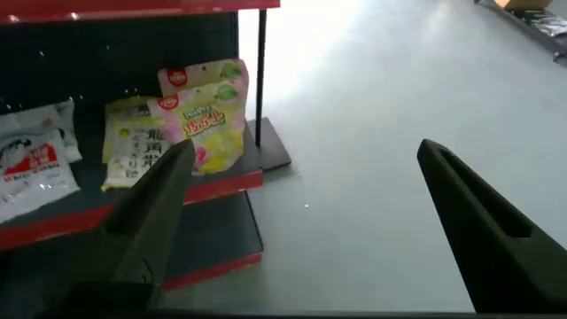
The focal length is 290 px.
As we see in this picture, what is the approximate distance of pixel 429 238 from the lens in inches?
48.99

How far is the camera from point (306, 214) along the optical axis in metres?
1.214

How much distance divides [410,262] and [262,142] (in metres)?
0.805

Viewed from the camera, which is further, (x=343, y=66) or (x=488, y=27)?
(x=488, y=27)

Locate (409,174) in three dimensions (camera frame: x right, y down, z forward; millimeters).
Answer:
(615, 59, 1427)

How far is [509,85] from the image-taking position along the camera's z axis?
1978 mm

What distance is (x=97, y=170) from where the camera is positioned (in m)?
0.619

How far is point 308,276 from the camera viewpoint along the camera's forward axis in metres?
1.076

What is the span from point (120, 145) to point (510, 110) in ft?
7.150

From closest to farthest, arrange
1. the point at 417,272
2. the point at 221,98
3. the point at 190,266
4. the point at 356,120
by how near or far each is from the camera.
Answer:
the point at 221,98 < the point at 190,266 < the point at 417,272 < the point at 356,120

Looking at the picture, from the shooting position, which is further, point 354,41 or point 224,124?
point 354,41

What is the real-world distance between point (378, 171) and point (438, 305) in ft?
1.945

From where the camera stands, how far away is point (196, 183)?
0.638m

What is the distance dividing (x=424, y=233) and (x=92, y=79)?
130.5cm

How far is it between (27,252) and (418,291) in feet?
4.334

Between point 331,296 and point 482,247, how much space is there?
1078 millimetres

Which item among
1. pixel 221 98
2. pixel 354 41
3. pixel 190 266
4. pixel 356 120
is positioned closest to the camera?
pixel 221 98

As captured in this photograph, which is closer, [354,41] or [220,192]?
[220,192]

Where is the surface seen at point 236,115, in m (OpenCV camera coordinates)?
(-0.097, -0.093, 0.583)

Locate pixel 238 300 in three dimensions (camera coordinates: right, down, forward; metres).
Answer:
(-0.156, 0.474, 0.994)

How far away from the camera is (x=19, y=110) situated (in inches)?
26.62

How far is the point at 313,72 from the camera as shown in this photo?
1705 millimetres

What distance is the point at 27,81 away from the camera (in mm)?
632
